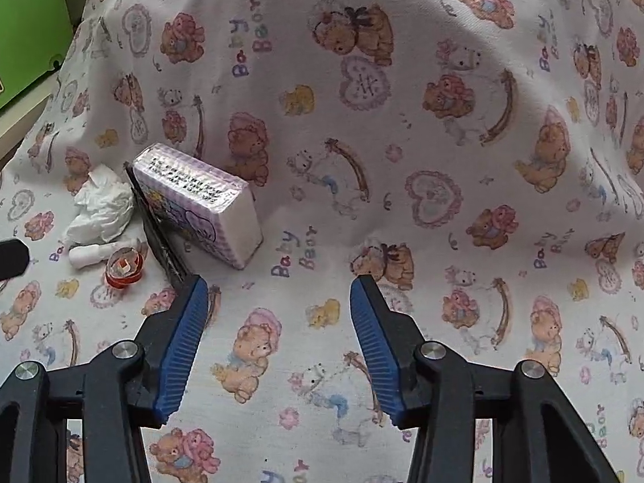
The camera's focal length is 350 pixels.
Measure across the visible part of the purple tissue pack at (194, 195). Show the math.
Real span ≈ 8.8 cm
Edges: (137, 156), (261, 240)
Apparent span = √((261 − 137)² + (240 − 156)²) = 150 px
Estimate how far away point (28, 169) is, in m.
0.26
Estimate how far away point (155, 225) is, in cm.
20.5
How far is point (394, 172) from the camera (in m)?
0.18
